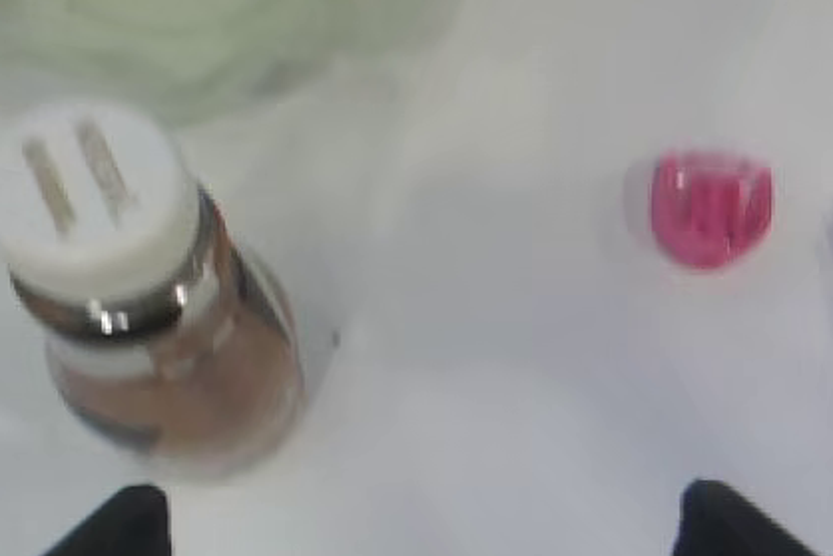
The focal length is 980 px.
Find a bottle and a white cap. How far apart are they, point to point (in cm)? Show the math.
Bottle: at (172, 351), depth ≈ 18.9 cm
White cap: at (88, 188), depth ≈ 15.4 cm
Difference in the image plane ≈ 2.8 cm
Depth difference = 18.9 - 15.4 = 3.5 cm
Distance = √(difference in the image plane² + depth difference²) = √(2.8² + 3.5²) = 4.5 cm
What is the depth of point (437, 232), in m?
0.328
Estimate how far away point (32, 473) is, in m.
0.295
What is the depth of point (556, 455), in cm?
30.5
